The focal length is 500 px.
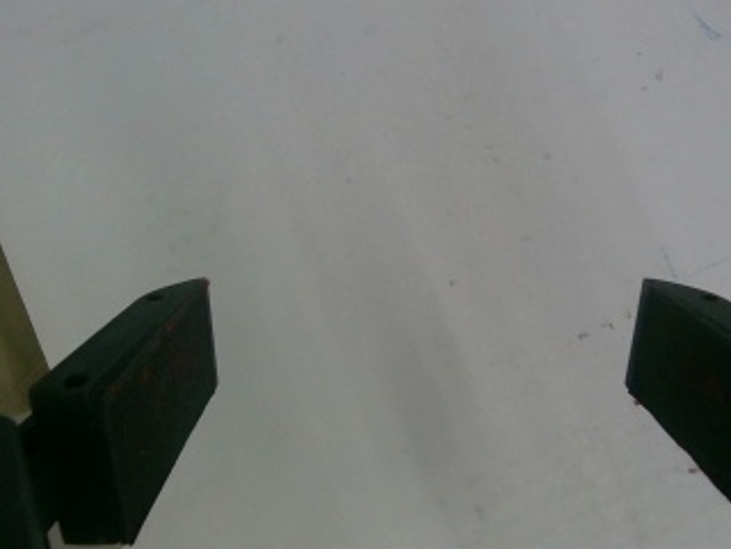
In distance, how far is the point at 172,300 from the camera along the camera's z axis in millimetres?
85

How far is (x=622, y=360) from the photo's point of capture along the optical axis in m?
0.20

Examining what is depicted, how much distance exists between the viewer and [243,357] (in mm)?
203

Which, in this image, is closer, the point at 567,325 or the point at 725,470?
the point at 725,470

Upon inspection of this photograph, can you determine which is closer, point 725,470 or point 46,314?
point 725,470

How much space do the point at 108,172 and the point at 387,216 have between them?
0.12 meters

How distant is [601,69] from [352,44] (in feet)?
0.34

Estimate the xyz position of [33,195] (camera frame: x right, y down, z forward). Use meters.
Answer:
(-0.138, -0.033, 0.207)

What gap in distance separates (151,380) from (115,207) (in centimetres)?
15.9

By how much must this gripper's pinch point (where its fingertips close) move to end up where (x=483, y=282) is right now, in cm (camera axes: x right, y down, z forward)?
(3.7, -0.3, 8.9)

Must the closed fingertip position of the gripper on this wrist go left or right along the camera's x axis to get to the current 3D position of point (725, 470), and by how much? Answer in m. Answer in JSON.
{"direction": "right", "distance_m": 0.045}

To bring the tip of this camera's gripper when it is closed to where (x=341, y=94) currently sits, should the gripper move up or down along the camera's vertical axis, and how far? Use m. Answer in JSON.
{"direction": "up", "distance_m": 0.080}

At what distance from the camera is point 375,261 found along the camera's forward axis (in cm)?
20.2

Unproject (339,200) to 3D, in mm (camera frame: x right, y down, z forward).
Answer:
(-11, -30, 203)

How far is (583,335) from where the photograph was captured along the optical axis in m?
0.20

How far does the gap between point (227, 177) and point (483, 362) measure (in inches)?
5.07

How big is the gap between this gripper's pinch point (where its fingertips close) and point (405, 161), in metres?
0.10

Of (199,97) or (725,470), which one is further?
(199,97)

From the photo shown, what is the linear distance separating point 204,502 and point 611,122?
22.7 centimetres

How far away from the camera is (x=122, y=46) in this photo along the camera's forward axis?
207 millimetres

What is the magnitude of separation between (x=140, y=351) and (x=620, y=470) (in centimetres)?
19.9

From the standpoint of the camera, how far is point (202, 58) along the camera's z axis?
20.5cm

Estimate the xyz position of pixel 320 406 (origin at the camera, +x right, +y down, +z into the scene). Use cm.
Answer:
(-1.8, 5.3, 20.1)

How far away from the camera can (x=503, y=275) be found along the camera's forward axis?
20.1 centimetres

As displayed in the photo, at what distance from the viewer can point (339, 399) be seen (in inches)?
7.93
